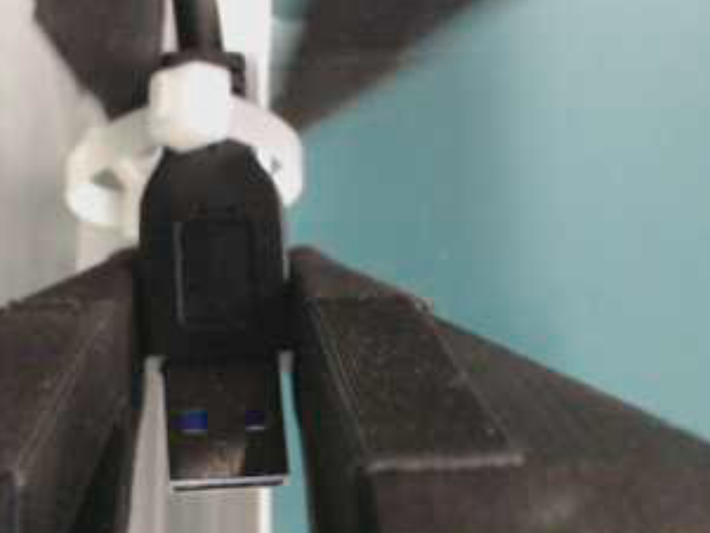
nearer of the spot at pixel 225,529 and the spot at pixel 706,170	spot at pixel 225,529
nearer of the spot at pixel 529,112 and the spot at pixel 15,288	spot at pixel 15,288
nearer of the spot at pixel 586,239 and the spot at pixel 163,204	spot at pixel 163,204
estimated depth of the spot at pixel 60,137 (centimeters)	20.1
